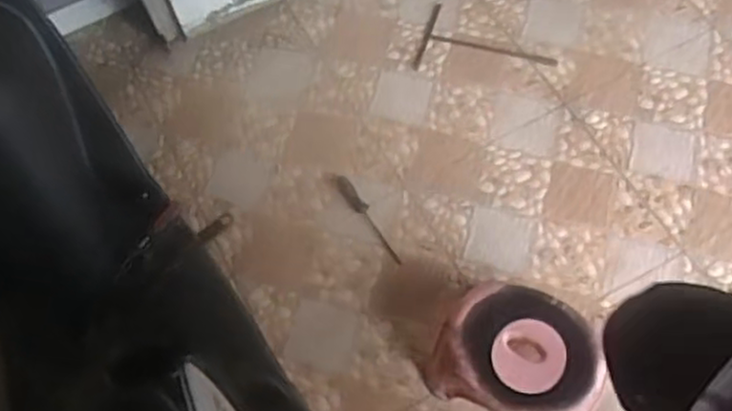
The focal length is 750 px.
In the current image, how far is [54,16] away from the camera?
1.87 meters

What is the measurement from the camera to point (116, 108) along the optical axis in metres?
1.72

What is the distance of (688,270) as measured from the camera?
1.49m

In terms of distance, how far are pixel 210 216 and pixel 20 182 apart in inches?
18.07

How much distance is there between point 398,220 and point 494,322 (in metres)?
0.37

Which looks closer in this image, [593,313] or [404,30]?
[593,313]

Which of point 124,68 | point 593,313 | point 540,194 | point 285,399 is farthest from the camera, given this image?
point 124,68

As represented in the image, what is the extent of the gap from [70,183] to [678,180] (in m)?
1.19

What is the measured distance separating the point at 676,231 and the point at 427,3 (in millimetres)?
802

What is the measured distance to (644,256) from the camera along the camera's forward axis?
1.50m

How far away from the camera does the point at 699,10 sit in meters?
1.78

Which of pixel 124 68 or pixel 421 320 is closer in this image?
pixel 421 320

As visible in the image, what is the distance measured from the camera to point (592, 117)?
167.6 centimetres

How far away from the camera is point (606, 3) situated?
1778 mm

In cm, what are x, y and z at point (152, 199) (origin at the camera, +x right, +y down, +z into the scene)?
(-37.2, -1.1, 130.2)

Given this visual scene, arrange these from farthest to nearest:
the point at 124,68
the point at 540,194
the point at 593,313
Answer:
the point at 124,68 > the point at 540,194 > the point at 593,313

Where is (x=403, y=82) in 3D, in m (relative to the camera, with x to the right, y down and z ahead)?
(0.088, -0.287, 1.748)

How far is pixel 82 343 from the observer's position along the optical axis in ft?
3.73

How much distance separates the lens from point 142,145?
1.72 m

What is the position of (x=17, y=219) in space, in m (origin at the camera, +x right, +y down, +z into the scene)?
(-0.545, 0.022, 1.170)

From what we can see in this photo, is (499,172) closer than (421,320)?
No

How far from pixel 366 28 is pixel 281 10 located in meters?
0.22

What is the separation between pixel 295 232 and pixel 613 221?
656mm
